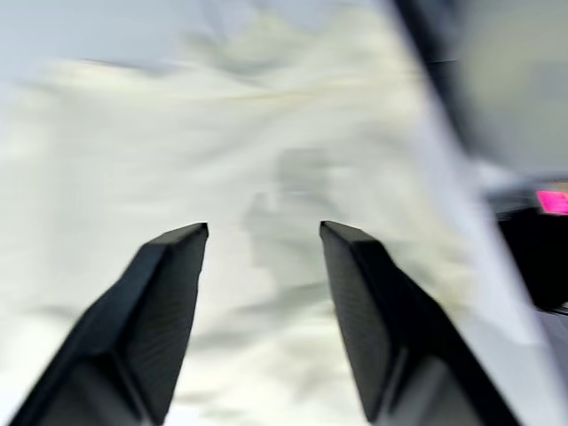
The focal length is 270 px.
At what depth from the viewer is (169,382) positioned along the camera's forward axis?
0.229 feet

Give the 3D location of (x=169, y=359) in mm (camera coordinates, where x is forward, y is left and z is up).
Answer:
(69, 29, -34)

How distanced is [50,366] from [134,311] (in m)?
0.02

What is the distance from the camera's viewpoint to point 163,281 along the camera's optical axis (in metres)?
0.07

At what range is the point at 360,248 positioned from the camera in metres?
0.07

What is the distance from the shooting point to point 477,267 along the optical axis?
0.699 feet

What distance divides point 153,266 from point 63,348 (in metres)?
0.02

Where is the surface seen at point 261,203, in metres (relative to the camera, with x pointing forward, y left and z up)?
(0.241, 0.020, 0.020)

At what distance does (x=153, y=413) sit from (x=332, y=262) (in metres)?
0.07

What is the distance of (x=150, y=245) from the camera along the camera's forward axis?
7.3cm

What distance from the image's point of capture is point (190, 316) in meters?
0.08

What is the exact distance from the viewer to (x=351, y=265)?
0.229 ft

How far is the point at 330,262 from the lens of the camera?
9.8cm
